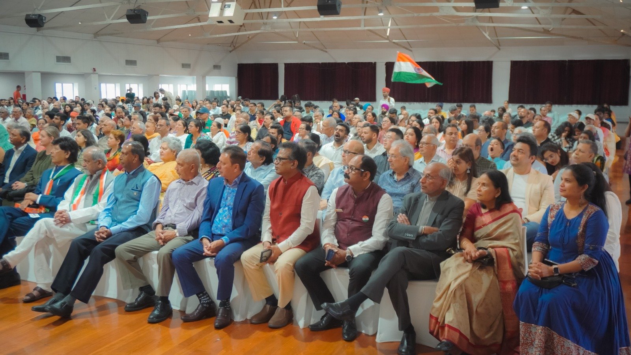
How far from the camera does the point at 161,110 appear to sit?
428 inches

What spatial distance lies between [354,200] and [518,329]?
3.98ft

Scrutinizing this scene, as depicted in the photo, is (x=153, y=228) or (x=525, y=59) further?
(x=525, y=59)

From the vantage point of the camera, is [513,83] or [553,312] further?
[513,83]

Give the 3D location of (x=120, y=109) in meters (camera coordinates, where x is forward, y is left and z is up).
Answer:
(8.94, 3.31, 1.16)

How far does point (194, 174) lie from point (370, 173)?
1326mm

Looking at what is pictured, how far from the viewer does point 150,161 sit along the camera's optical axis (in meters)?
5.46

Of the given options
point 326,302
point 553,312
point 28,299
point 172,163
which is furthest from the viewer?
point 172,163

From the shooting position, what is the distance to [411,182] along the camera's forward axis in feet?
12.2

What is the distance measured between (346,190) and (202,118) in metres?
5.79

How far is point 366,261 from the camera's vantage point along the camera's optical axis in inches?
123

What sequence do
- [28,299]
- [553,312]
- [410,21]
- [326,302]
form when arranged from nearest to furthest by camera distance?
[553,312] → [326,302] → [28,299] → [410,21]

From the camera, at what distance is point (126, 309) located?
3.60m

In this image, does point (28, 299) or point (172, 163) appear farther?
point (172, 163)

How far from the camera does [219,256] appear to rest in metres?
3.37

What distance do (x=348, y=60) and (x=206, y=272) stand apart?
59.2 ft

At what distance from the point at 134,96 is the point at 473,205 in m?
15.0

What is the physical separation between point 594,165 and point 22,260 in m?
4.16

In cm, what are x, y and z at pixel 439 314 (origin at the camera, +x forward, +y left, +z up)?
(279, -66, -72)

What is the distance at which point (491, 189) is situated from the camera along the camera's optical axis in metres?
2.90

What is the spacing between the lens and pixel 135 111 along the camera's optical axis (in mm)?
10711

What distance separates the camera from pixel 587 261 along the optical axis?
2.57 meters

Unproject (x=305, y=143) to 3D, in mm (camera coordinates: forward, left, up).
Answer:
(4398, 84, 282)
